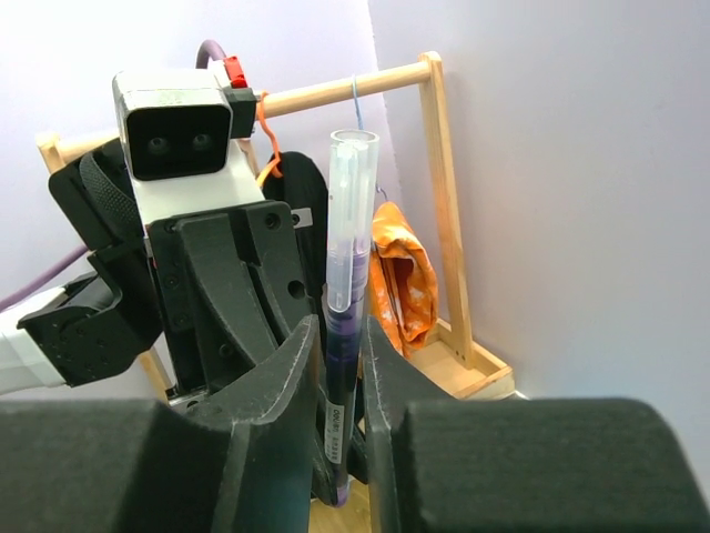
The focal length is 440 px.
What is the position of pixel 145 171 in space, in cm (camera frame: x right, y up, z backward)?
(-9.0, 4.1, -18.4)

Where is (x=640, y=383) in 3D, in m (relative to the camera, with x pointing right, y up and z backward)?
(0.368, -0.149, -0.561)

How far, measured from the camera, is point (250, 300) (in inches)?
7.02

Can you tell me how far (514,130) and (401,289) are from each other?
28.0cm

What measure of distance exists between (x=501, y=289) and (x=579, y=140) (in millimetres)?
298

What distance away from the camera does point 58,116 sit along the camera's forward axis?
2.094 ft

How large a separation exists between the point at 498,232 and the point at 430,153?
0.171m

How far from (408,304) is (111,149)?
52.6cm

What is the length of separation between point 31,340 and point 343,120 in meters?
0.629

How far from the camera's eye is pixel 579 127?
0.515 m

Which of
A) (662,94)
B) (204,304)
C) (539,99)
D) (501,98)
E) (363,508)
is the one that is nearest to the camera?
(204,304)

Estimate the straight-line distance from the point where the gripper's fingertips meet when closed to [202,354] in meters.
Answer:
0.073

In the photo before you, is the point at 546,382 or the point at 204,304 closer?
the point at 204,304

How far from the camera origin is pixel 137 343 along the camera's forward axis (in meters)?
0.271

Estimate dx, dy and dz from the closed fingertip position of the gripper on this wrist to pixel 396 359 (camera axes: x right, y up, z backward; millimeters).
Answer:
(15, -2, 46)

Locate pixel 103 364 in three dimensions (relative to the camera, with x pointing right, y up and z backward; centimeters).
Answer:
(-16.4, -6.2, -27.8)

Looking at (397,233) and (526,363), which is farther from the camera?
(526,363)

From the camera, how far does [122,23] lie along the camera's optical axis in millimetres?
638

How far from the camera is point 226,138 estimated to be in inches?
7.47

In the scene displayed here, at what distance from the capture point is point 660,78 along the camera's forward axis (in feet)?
1.382

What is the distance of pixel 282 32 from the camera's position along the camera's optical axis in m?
0.731

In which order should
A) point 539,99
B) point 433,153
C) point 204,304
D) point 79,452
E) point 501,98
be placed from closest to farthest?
point 79,452 → point 204,304 → point 539,99 → point 501,98 → point 433,153

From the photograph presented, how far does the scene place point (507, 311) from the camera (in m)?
0.757

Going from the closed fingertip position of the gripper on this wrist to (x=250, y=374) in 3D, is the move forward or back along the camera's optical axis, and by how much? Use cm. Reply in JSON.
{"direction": "back", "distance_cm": 5.3}

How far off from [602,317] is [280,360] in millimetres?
592

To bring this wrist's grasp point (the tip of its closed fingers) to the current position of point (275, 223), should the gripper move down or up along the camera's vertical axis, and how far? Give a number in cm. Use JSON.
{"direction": "up", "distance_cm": 4.0}

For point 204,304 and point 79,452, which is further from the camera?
point 204,304
